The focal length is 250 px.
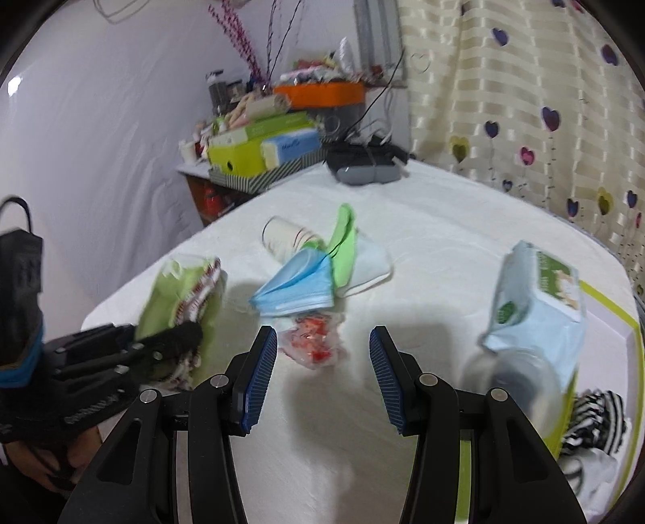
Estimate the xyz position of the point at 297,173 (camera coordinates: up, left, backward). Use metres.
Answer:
(0.228, 0.055, -0.553)

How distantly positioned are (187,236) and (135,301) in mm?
944

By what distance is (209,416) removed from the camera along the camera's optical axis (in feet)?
0.187

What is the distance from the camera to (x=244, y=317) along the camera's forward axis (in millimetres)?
249

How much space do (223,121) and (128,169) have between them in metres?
0.465

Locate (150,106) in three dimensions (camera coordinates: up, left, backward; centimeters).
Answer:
(67.8, 70.3, -67.3)

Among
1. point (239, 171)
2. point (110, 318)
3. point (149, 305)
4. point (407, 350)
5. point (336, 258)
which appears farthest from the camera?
point (239, 171)

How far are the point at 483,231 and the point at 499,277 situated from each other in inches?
3.86

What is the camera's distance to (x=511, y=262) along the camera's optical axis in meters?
0.218

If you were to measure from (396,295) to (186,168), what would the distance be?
0.979m

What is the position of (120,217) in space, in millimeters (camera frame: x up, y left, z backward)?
(227, 874, -802)

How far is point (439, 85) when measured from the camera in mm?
425

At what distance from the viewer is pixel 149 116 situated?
69.5 cm

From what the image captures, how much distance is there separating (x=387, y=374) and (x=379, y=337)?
2.2cm

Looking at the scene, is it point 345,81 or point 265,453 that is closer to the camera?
point 265,453

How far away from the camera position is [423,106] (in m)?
0.476

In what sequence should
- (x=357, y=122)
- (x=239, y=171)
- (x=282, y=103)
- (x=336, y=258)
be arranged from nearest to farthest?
(x=336, y=258), (x=239, y=171), (x=282, y=103), (x=357, y=122)

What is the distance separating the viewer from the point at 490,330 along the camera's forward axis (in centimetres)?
19.3

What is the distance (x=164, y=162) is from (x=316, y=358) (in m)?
1.101

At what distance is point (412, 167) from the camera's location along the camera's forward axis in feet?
1.637

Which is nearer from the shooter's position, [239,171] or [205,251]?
[205,251]

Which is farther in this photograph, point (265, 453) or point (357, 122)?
point (357, 122)

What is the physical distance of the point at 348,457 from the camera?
0.141 m
